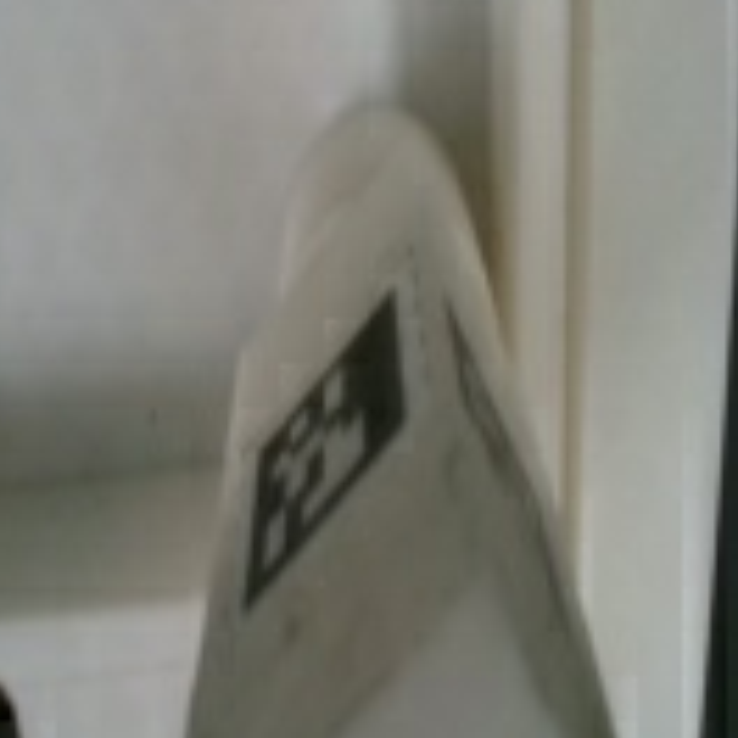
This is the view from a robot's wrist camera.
Query: How far from the camera would you say point 578,271 is (cm)? Return JSON.
Result: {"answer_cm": 13.0}
Query: From where this photo was taken, how far away is point 433,142 (cm)? Return JSON.
Result: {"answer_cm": 14.6}
Query: Taking point 707,2 as the closer one, how much farther is point 114,450 (cm)? Return JSON.
Result: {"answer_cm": 4.0}
Query: Is point 405,371 nearer the camera than point 472,47 is? Return JSON.
Result: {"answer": true}
Query: distance from camera to point 220,243 (cm)? Return JSON.
Result: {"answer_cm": 15.3}
